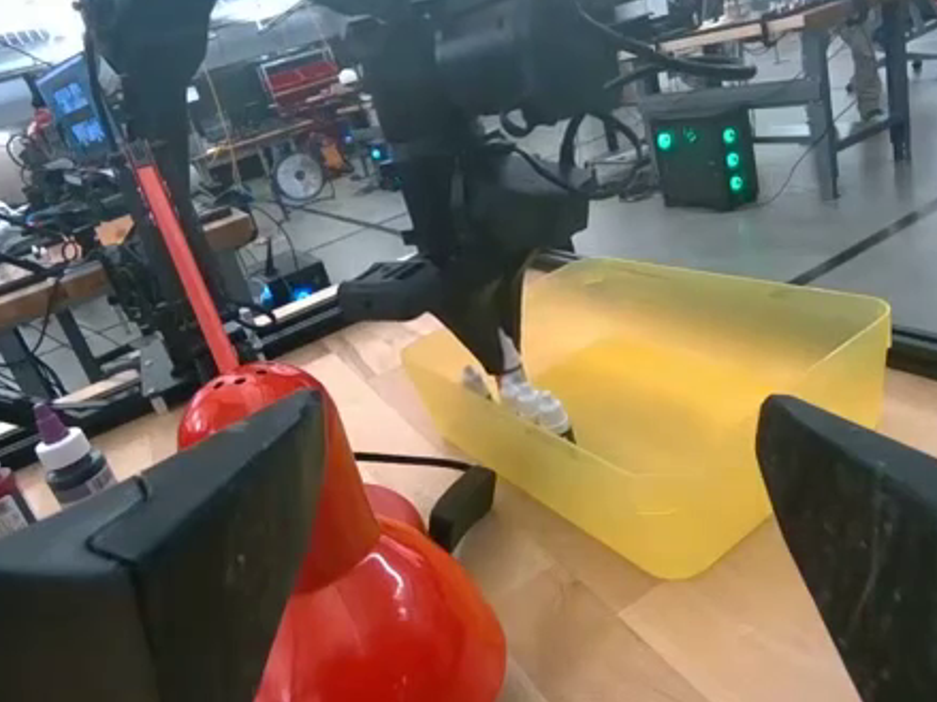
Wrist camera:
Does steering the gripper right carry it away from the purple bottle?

yes

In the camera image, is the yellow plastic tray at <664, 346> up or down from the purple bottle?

up

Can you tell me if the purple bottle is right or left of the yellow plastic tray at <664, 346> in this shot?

left

